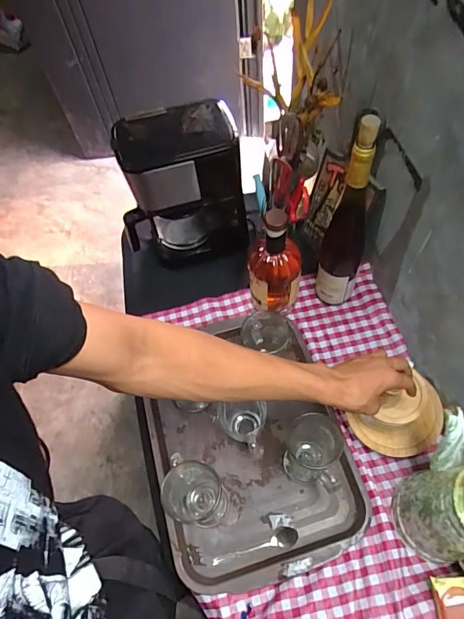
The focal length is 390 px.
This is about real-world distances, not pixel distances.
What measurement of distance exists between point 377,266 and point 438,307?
0.188m

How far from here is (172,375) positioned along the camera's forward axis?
36.7 cm

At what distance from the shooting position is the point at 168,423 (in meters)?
0.660

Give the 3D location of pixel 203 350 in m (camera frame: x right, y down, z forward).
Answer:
(-0.025, 0.041, 0.376)

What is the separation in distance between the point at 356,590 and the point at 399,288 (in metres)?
0.480

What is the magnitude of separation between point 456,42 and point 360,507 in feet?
2.030

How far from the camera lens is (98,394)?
1.383 metres

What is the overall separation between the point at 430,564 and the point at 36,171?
1.990 meters

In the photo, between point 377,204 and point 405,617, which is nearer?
point 405,617

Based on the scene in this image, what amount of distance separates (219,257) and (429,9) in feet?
1.596

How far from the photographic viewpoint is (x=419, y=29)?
55.4cm

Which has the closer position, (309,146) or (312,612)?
(312,612)

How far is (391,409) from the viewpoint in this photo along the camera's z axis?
54.2 cm

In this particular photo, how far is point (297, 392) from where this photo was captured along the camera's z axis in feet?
1.386

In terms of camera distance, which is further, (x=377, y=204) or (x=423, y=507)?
(x=377, y=204)

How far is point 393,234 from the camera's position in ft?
2.221

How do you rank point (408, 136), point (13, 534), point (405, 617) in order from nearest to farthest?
1. point (13, 534)
2. point (405, 617)
3. point (408, 136)

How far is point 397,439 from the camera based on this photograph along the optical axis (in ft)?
1.907

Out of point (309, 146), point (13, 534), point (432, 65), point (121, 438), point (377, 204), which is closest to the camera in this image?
point (13, 534)

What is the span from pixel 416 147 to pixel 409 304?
23.8 centimetres

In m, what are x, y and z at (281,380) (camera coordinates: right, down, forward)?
(0.055, 0.079, 0.414)

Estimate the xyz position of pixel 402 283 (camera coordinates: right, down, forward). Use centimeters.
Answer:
(29.4, -4.1, 65.6)

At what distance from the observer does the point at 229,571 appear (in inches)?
20.93
